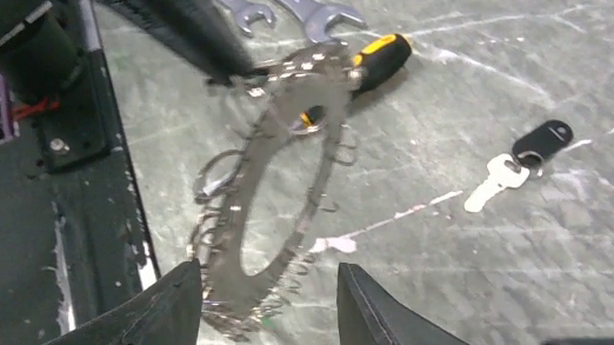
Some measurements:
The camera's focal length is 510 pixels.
A lid slides in horizontally and hides the screwdriver at (x=381, y=57) only after hiding the key at (x=506, y=174). From which side of the image does it enter: left or right?
right
Tap the key at (x=506, y=174) on its side nearest the screwdriver at (x=381, y=57). Does it scoot left or right as the camera sees it?
right
Trimming the image from the bottom edge upward, which of the key at (x=506, y=174) or the screwdriver at (x=381, y=57) stays visible longer?
the screwdriver
Printing this photo line by line beginning at the top, would the key at (x=506, y=174) start printing earlier than the screwdriver at (x=381, y=57)?
no
